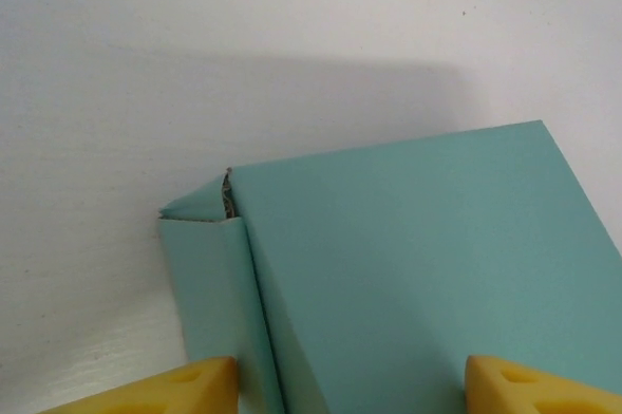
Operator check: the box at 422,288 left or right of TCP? Right
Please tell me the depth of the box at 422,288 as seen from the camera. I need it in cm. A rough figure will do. 10 centimeters
